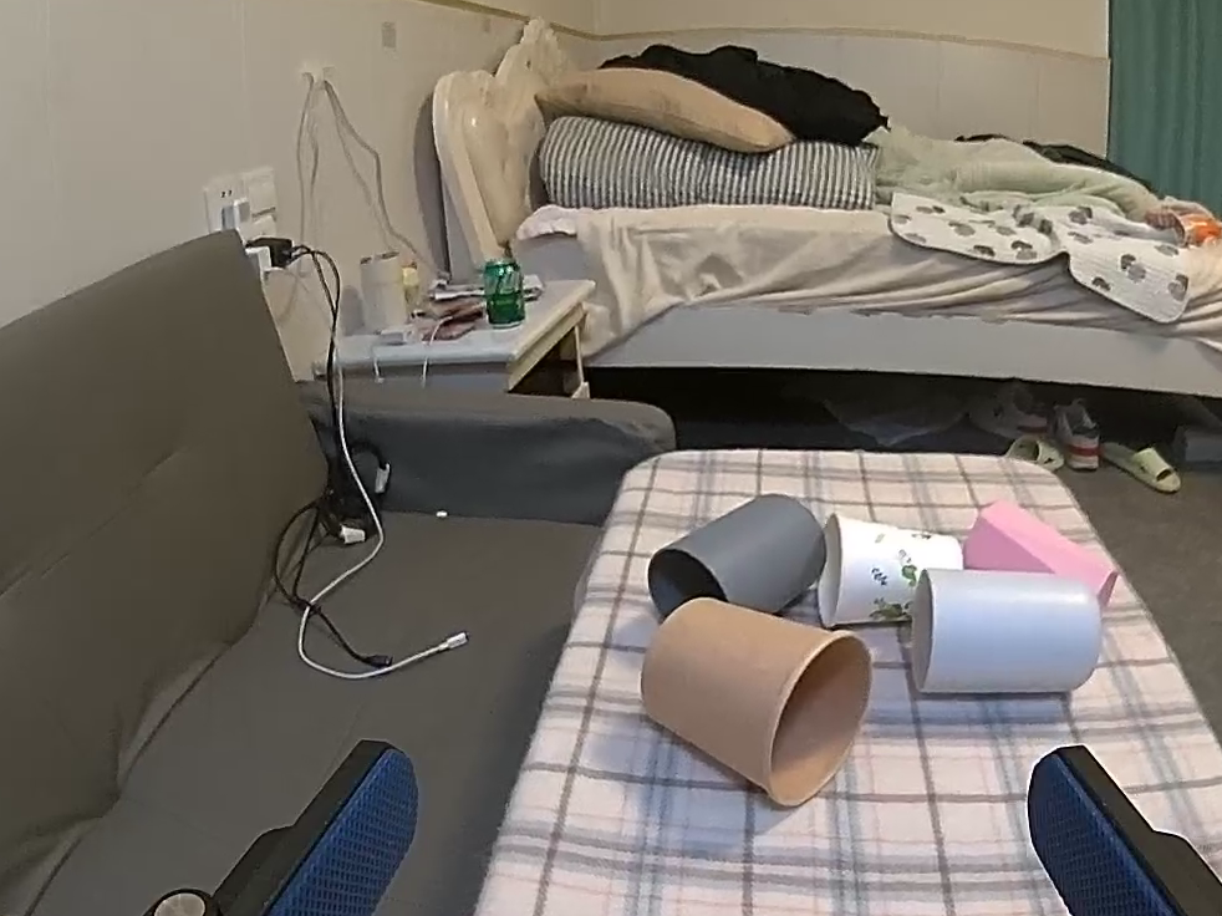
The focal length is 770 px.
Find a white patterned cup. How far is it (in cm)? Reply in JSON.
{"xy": [880, 568], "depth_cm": 45.2}
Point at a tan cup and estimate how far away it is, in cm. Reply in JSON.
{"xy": [755, 698], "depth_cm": 33.1}
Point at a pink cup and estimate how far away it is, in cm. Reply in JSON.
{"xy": [1035, 545], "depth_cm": 46.1}
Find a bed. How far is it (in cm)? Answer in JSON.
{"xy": [911, 269], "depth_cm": 154.6}
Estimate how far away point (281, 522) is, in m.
0.891
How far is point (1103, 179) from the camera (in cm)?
174.3
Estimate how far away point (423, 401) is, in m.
1.015
